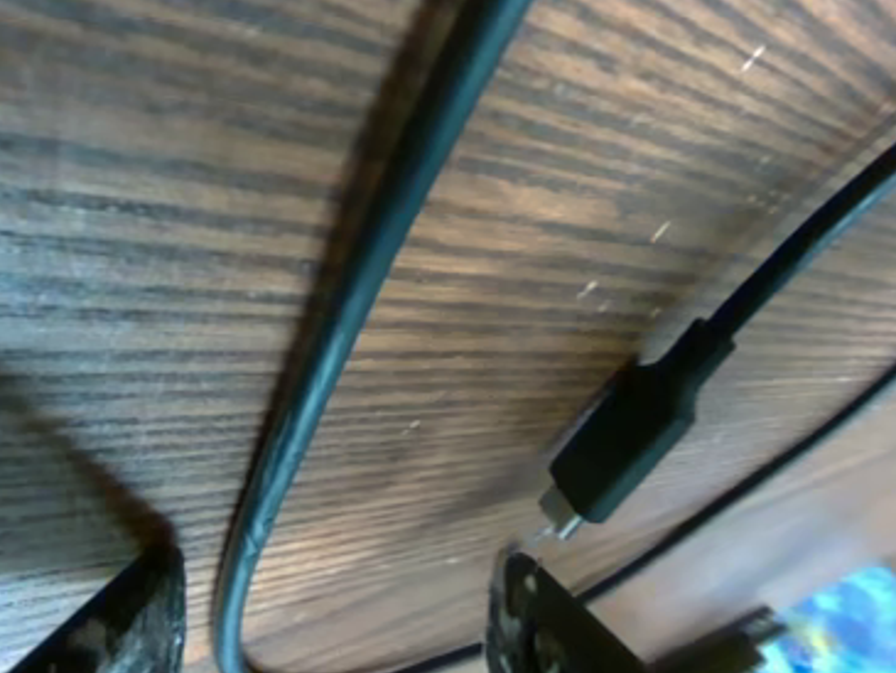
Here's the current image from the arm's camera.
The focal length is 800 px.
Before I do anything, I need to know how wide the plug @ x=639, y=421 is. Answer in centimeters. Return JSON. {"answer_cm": 1.2}
